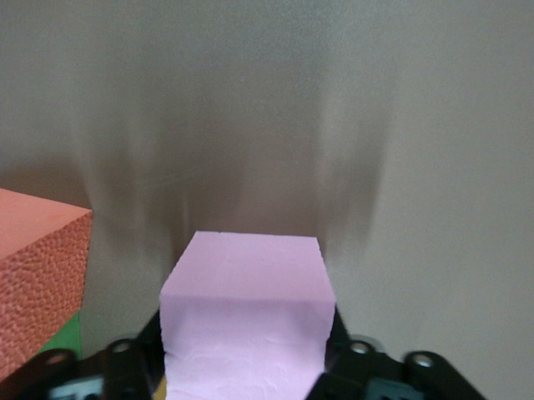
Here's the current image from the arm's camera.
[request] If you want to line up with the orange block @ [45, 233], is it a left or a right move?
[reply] Left.
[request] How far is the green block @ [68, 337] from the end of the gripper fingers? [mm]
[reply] Roughly 97 millimeters.
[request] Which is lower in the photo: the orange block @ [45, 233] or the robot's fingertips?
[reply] The robot's fingertips.
